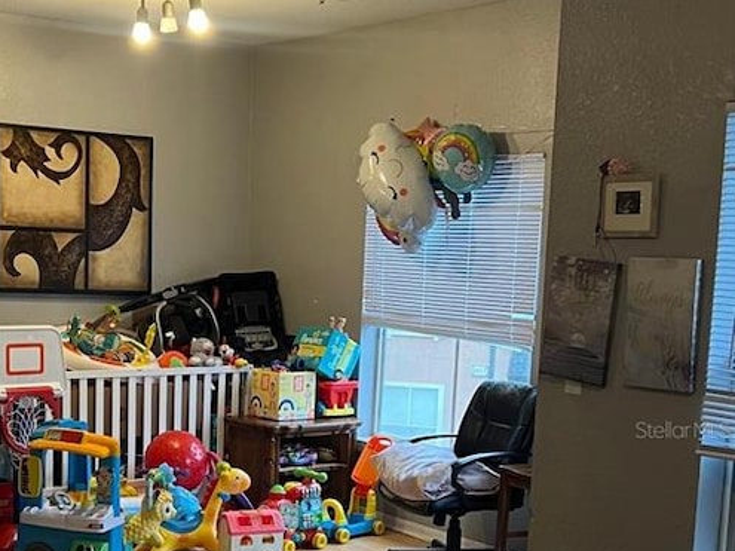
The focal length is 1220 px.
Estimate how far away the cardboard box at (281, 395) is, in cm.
643.0
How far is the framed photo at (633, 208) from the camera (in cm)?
389.1
